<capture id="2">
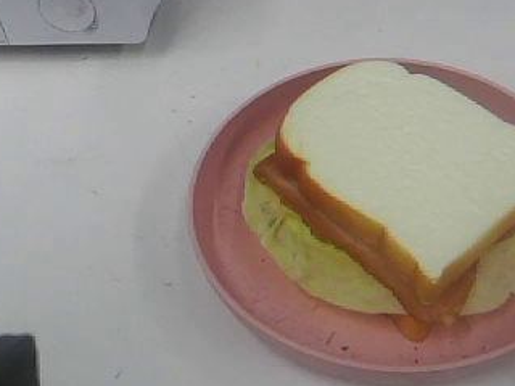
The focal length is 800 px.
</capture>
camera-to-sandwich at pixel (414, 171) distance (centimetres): 39.7
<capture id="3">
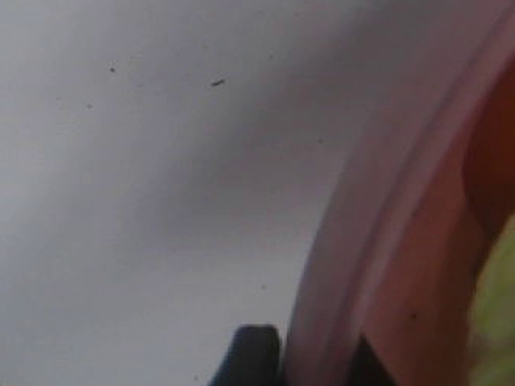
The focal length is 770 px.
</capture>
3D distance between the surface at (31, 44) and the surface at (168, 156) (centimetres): 4.9
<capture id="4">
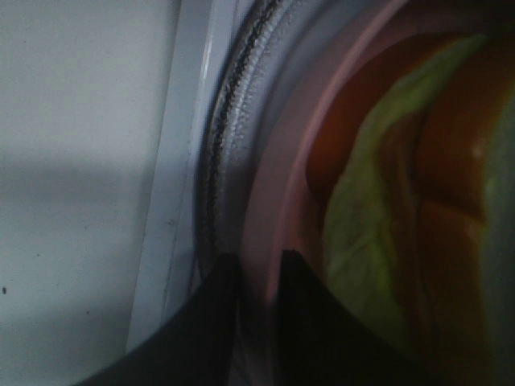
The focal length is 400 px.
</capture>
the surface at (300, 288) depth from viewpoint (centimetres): 9.3
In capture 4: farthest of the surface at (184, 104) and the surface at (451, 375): surface at (184, 104)
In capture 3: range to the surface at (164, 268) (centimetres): 24.1
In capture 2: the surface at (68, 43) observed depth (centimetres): 53.6
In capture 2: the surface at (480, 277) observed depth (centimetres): 38.6
